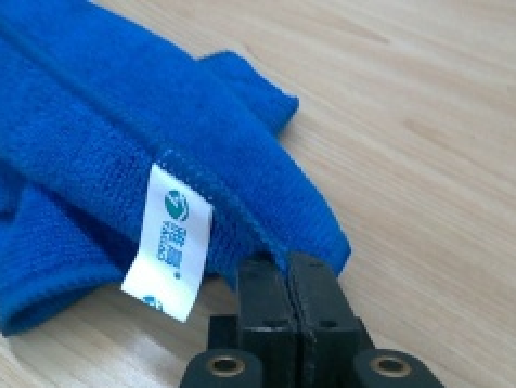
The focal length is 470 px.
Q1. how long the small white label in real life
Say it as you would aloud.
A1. thirty millimetres

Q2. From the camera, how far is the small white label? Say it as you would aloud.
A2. one hundred eleven millimetres

